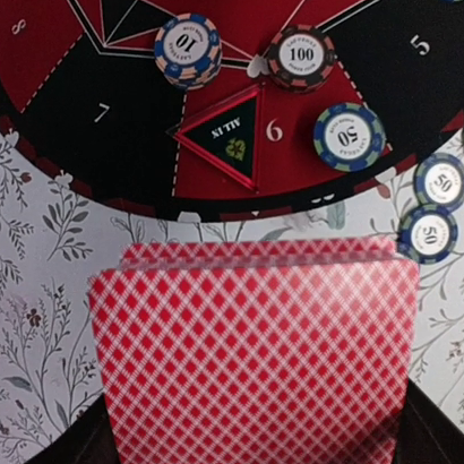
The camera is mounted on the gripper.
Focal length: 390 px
Operator: How far off is the red-backed card at pixel x=245, y=369 from the hand's fingertips in centimeters? Tell me briefly.
Robot: Around 3.3 cm to the red-backed card at pixel x=245, y=369.
